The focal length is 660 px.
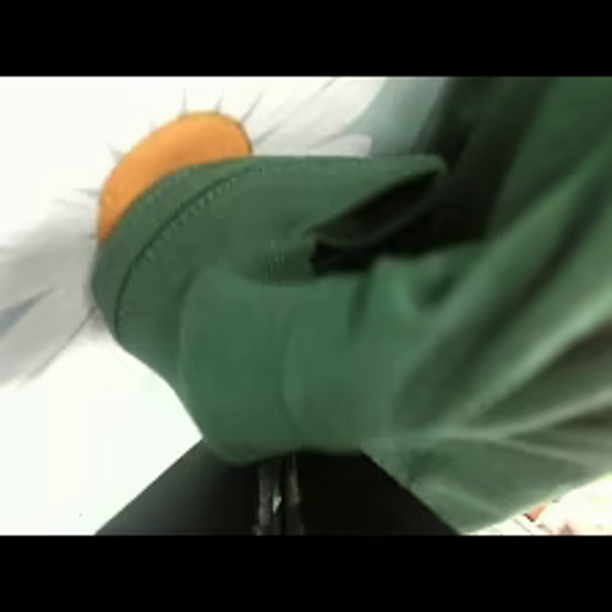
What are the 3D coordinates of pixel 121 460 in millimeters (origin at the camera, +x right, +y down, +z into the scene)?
(-44, 39, 176)

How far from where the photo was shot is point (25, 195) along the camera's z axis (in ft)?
0.34

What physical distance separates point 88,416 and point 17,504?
0.03 m

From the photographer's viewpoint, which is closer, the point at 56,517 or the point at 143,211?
the point at 143,211

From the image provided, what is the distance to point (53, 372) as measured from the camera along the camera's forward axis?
13.4cm

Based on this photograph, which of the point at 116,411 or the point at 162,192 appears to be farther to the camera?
the point at 116,411

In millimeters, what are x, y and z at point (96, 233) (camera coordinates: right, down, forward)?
(-34, -15, 118)

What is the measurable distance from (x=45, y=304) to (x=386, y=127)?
3.61 inches

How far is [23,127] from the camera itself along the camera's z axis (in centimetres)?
9.5

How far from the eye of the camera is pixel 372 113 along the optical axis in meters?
0.15

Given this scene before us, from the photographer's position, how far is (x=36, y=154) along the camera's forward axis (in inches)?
3.92

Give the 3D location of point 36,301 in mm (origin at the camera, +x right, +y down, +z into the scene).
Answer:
(-45, -3, 119)

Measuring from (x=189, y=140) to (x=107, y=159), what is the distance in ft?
0.05

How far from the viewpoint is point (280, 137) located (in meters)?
0.14

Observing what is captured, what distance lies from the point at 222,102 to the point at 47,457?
0.296 ft

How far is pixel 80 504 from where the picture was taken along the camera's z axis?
0.575 ft

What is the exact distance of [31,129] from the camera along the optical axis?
0.10m

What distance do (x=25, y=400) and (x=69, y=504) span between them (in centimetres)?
4.8

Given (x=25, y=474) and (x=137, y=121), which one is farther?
(x=25, y=474)

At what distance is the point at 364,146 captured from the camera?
160mm

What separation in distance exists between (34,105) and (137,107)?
0.02 meters
